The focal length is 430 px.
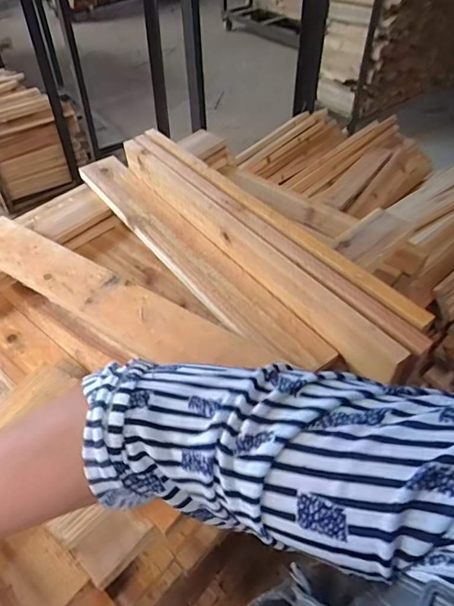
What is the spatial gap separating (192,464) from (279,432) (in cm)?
5.5

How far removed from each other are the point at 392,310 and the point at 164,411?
26.1cm

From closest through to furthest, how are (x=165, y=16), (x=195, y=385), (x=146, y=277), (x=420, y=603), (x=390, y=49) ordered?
(x=420, y=603)
(x=195, y=385)
(x=146, y=277)
(x=165, y=16)
(x=390, y=49)

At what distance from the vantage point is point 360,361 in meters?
0.419

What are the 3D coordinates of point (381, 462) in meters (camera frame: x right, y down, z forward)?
(0.067, 0.069, 0.189)

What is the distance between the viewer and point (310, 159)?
1188 mm

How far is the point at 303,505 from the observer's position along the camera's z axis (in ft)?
0.659

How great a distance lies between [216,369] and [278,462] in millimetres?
72

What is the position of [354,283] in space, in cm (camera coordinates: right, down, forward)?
(13.0, -2.0, 43.9)

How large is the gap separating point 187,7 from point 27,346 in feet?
2.879

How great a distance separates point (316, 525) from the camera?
0.196m

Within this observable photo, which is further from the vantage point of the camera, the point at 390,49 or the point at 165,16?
the point at 390,49

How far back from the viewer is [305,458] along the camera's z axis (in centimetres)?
20.8

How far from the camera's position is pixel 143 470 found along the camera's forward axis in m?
0.246

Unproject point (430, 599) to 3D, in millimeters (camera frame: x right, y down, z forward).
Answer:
(72, 105, 156)

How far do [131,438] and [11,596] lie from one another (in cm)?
22.6

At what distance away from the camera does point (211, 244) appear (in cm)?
55.4

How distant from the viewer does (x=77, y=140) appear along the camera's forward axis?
2.455 meters

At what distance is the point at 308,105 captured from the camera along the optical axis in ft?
4.644

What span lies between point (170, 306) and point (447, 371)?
682mm

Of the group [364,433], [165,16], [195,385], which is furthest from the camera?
[165,16]

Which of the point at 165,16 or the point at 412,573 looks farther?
the point at 165,16

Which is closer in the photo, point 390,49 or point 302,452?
point 302,452
